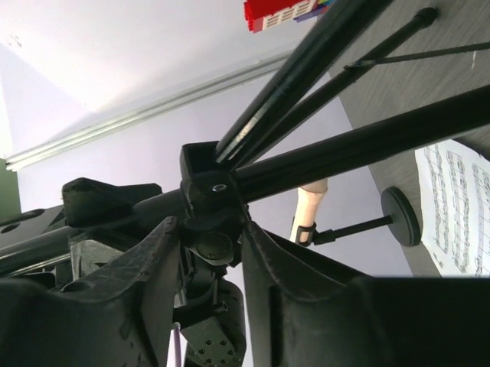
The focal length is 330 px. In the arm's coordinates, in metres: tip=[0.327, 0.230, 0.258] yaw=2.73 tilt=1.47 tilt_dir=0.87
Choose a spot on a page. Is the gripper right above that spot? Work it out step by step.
Page: at (483, 208)
Spot straight below the gripper: (209, 227)
Error right in the picture ≈ 0.201 m
Error up in the picture ≈ -0.165 m (measured in the arm's xy plane; from this camera angle, the point appears above the landing spot)
Picture right, in the arm's axes = (cos(yaw), sin(yaw)) = (cos(2.73), sin(2.73)) = (-0.916, 0.400)
Picture up, in the arm's axes = (-sin(yaw), cos(yaw)) = (-0.400, -0.916)
Move = error right × picture right + error up × picture up = 0.201 × (-0.916, 0.400) + (-0.165) × (-0.400, -0.916) = (-0.118, 0.232) m
Goal = tip + move = (0.327, 0.230) + (-0.118, 0.232) = (0.209, 0.462) m
Length of the move = √((-0.118)² + 0.232²) = 0.260 m
Lined up (within 0.02 m)? 0.260 ≥ 0.02, so no
